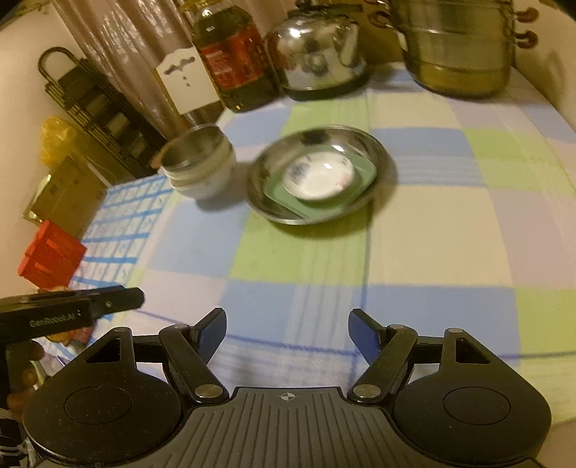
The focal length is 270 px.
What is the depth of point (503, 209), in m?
0.261
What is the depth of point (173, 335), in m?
0.085
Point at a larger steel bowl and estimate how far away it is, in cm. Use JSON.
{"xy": [277, 156], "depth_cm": 43.2}
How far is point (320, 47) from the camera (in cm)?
44.9
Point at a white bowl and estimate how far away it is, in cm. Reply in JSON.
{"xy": [320, 174], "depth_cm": 39.9}
